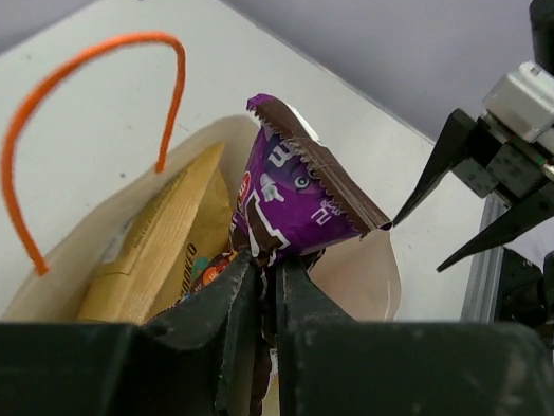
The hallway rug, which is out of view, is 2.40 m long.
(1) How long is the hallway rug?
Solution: 2.40 m
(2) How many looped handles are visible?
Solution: There is one looped handle visible.
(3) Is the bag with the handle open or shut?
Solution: Open
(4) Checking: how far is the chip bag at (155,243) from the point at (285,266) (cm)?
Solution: Roughly 11.2 cm.
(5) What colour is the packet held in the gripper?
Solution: The packet is mostly purple with brown edges.
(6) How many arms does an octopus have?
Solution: An octopus has eight arms.
